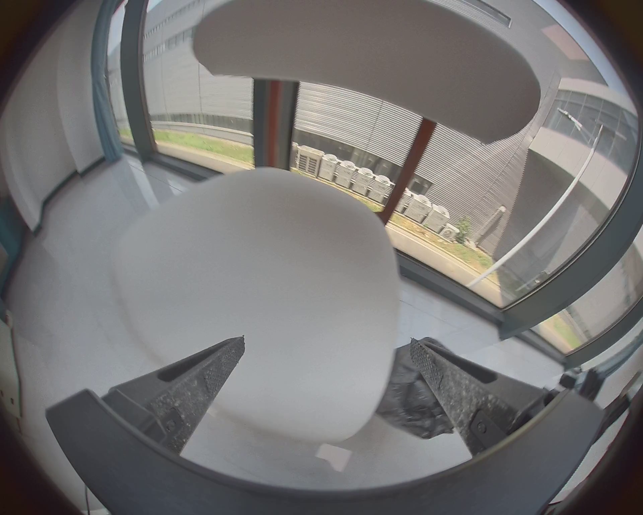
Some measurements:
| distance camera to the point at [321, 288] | 192mm |
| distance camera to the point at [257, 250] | 204mm |
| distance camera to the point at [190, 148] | 880mm |
